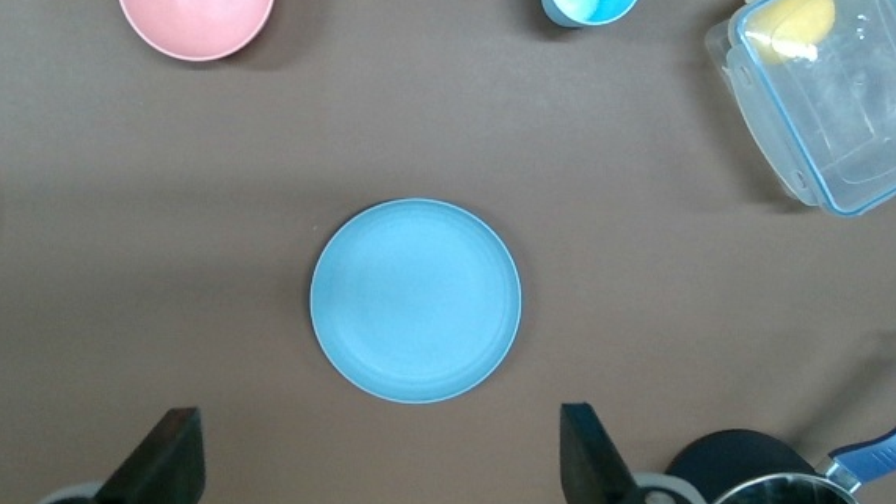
**Question:** Are my fingertips within 320 mm of the light blue plate @ (x=415, y=299)?
**Answer:** no

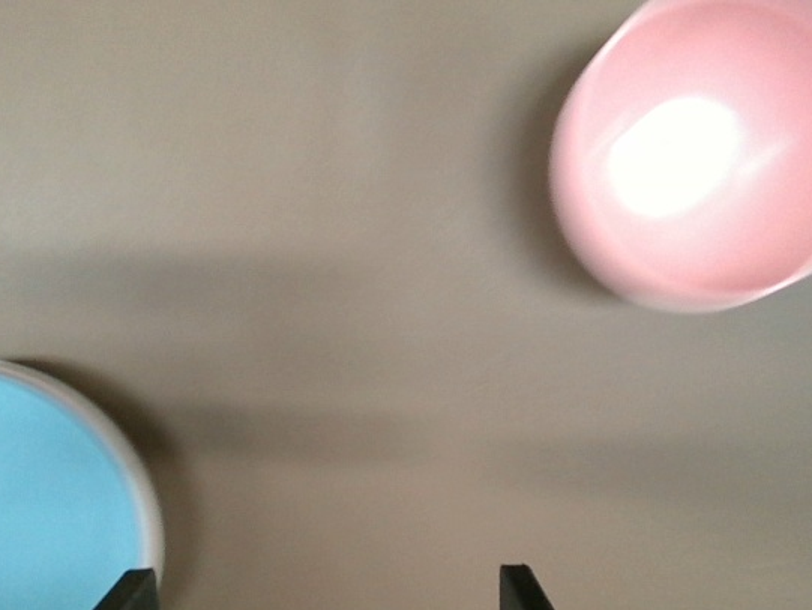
**Question:** Are my fingertips within 100 mm of the light blue plate @ (x=14, y=525)?
**Answer:** no

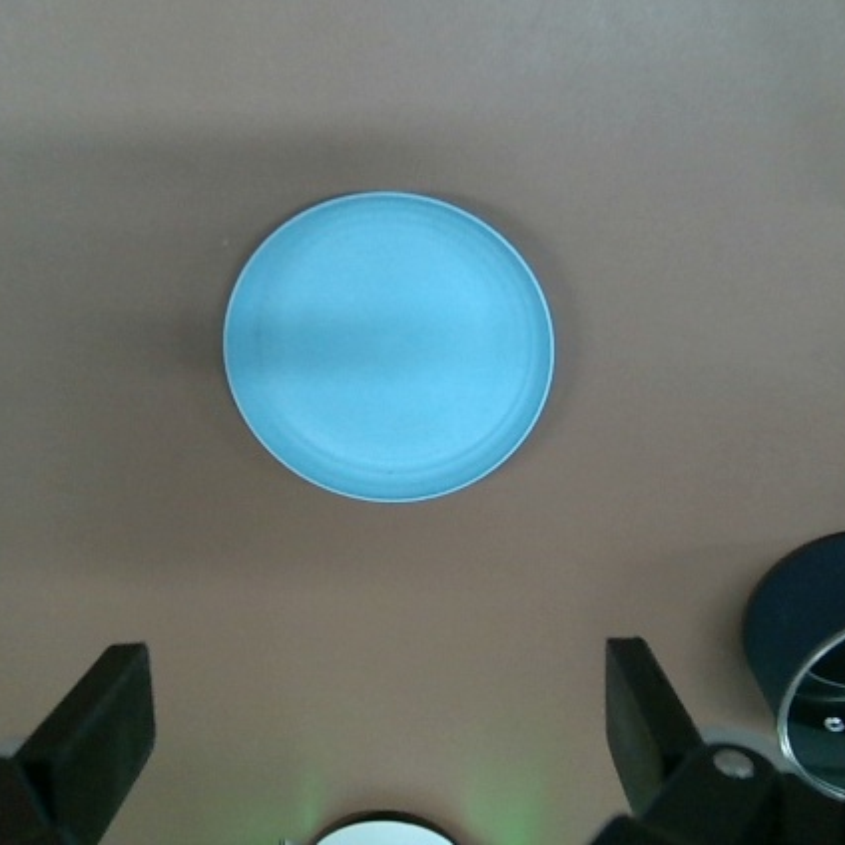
**Question:** Are my fingertips within 240 mm of the light blue plate @ (x=391, y=325)?
**Answer:** no

